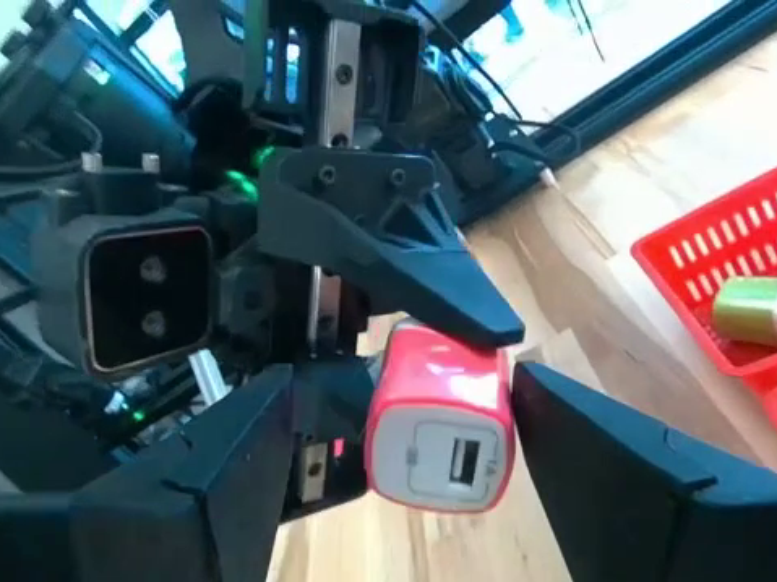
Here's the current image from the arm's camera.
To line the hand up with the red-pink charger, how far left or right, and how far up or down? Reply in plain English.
Pointing the fingers straight at the red-pink charger calls for a shift of 5 millimeters right and 8 millimeters down.
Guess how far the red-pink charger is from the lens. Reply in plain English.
From where the picture was taken, the red-pink charger is about 106 millimeters away.
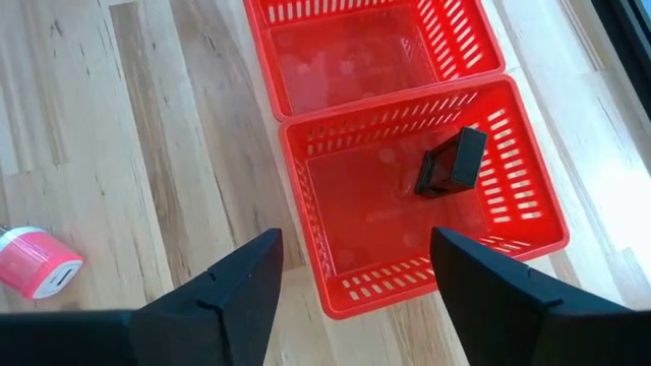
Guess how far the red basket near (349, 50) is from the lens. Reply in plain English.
From where the picture was taken, the red basket near (349, 50) is about 266 millimeters away.
